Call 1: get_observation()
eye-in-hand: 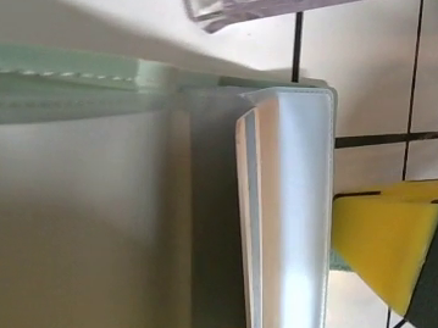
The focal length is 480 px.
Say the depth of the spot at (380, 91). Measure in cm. 19.2 centimetres
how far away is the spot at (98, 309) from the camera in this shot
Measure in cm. 9.4 centimetres
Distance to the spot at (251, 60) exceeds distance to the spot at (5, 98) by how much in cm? 4.9 centimetres
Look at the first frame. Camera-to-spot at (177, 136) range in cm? 10.6 centimetres
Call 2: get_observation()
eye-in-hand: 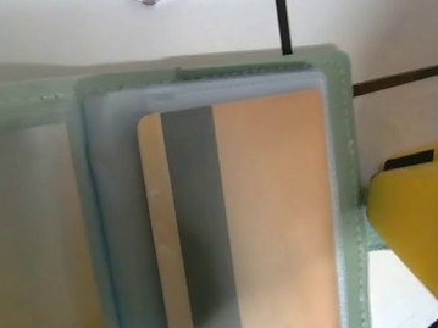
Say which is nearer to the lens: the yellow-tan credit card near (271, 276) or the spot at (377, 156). the yellow-tan credit card near (271, 276)
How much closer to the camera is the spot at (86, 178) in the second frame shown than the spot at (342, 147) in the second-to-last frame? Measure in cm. 7.7 centimetres
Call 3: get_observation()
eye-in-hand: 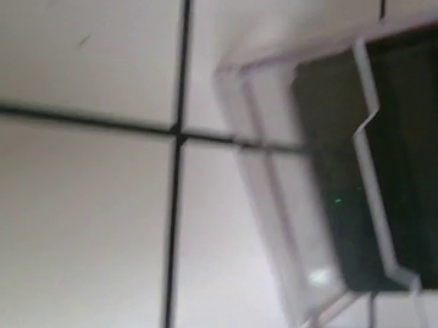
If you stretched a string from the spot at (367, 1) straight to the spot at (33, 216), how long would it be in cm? 16.3 centimetres
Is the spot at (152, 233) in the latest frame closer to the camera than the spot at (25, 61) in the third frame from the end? no
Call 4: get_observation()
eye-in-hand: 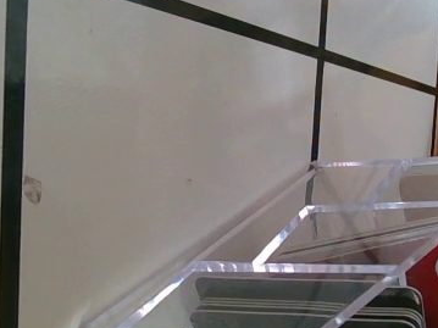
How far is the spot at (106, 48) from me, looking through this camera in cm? 10.7 centimetres
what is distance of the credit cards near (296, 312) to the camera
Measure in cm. 10.1 centimetres
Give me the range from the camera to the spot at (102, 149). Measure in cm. 10.8 centimetres
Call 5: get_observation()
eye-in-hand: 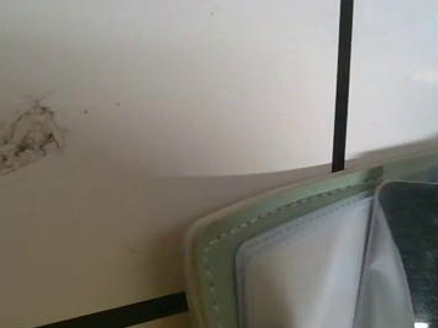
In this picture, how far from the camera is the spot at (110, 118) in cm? 7.6 centimetres
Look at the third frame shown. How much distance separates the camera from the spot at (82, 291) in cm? 13.6 centimetres
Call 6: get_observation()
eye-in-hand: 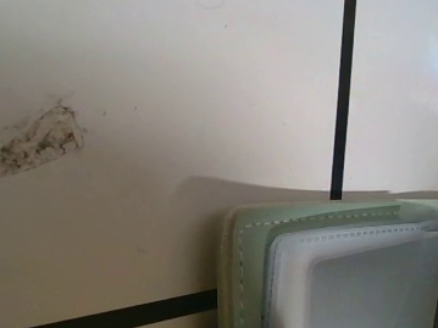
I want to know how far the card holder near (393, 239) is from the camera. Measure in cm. 11.7 centimetres
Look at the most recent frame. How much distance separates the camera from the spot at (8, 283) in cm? 7.0 centimetres
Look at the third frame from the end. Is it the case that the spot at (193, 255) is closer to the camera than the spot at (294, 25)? yes
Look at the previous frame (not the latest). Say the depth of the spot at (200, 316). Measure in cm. 8.3 centimetres
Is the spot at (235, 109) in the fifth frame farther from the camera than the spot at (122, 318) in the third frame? no
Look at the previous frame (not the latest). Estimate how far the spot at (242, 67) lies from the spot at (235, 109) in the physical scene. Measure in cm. 0.8 centimetres
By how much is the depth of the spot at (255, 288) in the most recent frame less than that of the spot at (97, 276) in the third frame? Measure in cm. 4.6 centimetres
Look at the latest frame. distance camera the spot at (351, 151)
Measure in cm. 11.0 centimetres
